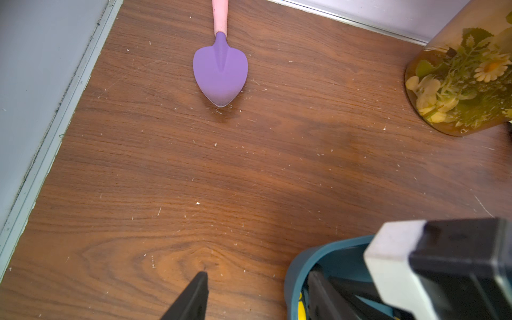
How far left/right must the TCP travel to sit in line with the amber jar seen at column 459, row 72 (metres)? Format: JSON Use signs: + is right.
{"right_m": 0.255}
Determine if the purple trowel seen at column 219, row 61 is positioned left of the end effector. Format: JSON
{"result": true}
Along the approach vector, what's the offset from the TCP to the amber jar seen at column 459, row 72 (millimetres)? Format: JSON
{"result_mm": 193}
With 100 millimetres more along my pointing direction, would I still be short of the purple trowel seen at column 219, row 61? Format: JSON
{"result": true}
